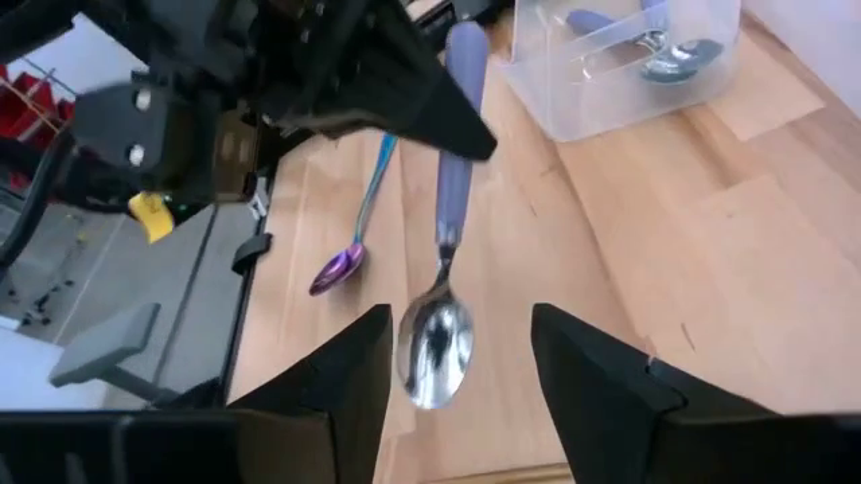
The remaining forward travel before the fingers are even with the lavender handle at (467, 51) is 0.093 m.
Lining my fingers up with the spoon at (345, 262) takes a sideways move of 0.080 m to the left.
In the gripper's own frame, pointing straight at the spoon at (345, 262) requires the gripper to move down.
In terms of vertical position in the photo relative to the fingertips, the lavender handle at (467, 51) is further up.
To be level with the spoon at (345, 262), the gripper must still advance 0.246 m.
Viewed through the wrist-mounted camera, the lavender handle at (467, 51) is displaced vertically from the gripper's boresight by 0.067 m up.
